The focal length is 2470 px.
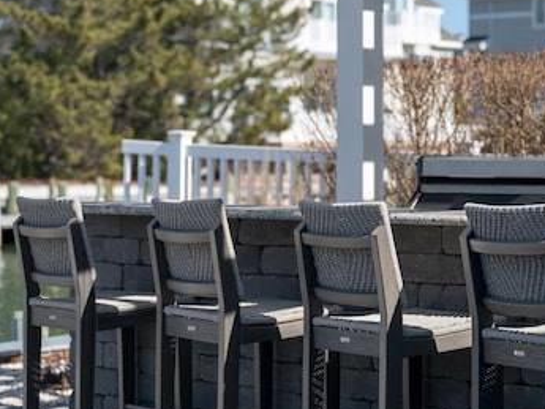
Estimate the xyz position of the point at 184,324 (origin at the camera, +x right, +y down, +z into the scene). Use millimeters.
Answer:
(-324, 439, 9043)

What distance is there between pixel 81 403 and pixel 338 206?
1.69 meters

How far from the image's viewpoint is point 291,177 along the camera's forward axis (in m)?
18.4

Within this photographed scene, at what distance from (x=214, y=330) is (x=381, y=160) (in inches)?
225

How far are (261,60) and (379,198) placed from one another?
45.6 m

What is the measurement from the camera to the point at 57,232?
9393 mm

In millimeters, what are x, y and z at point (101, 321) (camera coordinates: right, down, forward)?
(-663, 454, 9608)

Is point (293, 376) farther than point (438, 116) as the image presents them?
No

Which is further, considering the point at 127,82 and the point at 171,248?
the point at 127,82

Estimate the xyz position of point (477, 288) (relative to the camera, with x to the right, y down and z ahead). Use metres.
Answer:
(0.64, 0.26, 7.73)

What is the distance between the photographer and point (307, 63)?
55.9 m

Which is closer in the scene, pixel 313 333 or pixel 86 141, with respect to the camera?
pixel 313 333

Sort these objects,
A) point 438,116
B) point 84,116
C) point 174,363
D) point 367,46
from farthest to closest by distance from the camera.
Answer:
1. point 84,116
2. point 438,116
3. point 367,46
4. point 174,363

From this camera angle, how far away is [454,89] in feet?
67.3

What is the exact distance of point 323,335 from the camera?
27.5ft

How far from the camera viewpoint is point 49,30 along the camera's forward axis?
54196mm

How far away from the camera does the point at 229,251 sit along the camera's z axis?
8.73m

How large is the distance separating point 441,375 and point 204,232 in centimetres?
103

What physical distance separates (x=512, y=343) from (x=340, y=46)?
277 inches

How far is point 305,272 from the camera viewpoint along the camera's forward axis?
842 cm

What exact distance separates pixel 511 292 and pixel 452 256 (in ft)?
4.65

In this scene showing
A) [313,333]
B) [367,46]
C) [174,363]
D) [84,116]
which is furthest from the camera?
[84,116]

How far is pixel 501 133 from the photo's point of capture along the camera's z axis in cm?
1984
